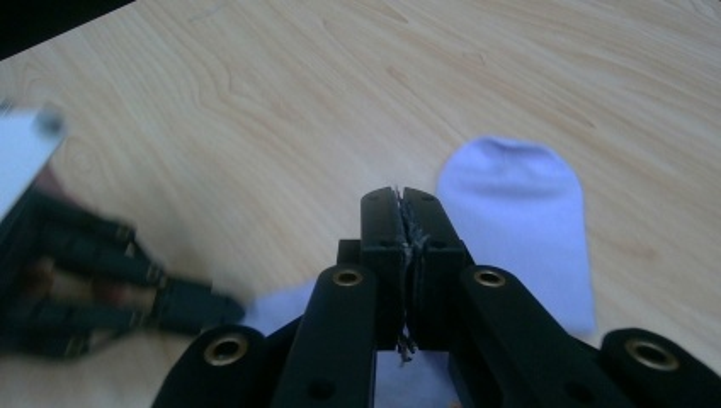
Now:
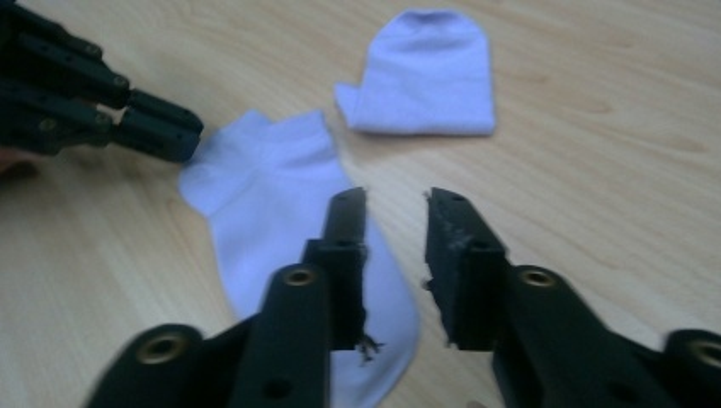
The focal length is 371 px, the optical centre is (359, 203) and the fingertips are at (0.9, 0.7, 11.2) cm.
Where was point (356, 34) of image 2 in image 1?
[421, 150]
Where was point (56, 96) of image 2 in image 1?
[81, 290]
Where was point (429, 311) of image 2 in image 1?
out of view
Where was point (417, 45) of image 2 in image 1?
[497, 181]
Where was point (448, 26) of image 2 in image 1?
[534, 161]
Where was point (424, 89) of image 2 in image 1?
[508, 244]
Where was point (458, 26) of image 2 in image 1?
[547, 163]
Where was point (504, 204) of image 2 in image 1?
out of view
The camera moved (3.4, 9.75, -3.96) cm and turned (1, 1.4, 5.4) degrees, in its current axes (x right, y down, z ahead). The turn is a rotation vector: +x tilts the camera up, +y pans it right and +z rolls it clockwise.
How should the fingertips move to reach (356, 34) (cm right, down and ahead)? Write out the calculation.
Match in image 1: (421, 150)
Lens distortion: small
Without the rotation = (421, 150) rotated by (-1, -1.4, -5.4) degrees = (407, 152)
Shift in y = 152 - 34 = 118 px
Pixels from centre = 152 - 203 = -51 px
Depth = (focal length * move down - pixels from centre * move ahead) / shift = (371 * 9.75 - (-51) * (-3.96)) / 118 = (3617.25 - 201.96) / 118 = 3415.29 / 118 = 28.9 cm
Right of the camera = (x - centre x) * depth / focal length = (356 - 359) * 28.9 / 371 = -0.2 cm
Down from the camera = (y - centre y) * depth / focal length = (34 - 203) * 28.9 / 371 = -13.2 cm
From the fingertips = (right, down, depth) - fingertips = (-0.2, -13.2, 28.9) - (0.9, 0.7, 11.2) = (-1.1, -13.9, 17.7) cm
Between the fingers? no
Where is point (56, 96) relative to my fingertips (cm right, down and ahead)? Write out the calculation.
Match in image 1: (81, 290)
Lens distortion: small
Without the rotation = (81, 290) rotated by (-1, -1.4, -5.4) degrees = (75, 325)
Shift in y = 325 - 96 = 229 px
Pixels from centre = 325 - 203 = 122 px
Depth = (focal length * move down - pixels from centre * move ahead) / shift = (371 * 9.75 - 122 * (-3.96)) / 229 = (3617.25 - (-483.12)) / 229 = 4100.37 / 229 = 17.9 cm
Right of the camera ~ -14.8 cm
Down from the camera ~ -5.3 cm
From the fingertips = (right, down, depth) - fingertips = (-14.8, -5.3, 17.9) - (0.9, 0.7, 11.2) = (-15.7, -6.0, 6.7) cm
Between the fingers? no
